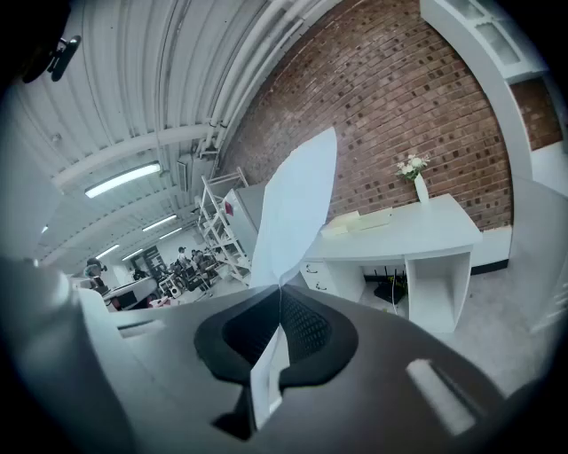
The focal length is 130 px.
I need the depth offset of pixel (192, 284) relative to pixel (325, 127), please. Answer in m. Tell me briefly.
Pixel (192, 284) is more remote from the camera than pixel (325, 127) by 1.77 metres.
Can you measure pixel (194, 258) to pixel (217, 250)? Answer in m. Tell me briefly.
The distance separating pixel (194, 258) and pixel (217, 250) is roughly 1.45 metres.
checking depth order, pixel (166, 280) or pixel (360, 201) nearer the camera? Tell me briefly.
From the camera's viewpoint, the closer of pixel (166, 280) and pixel (360, 201) is pixel (360, 201).
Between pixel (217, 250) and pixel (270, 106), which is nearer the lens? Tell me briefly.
Of pixel (270, 106) and pixel (217, 250), the one in front from the camera's view is pixel (270, 106).
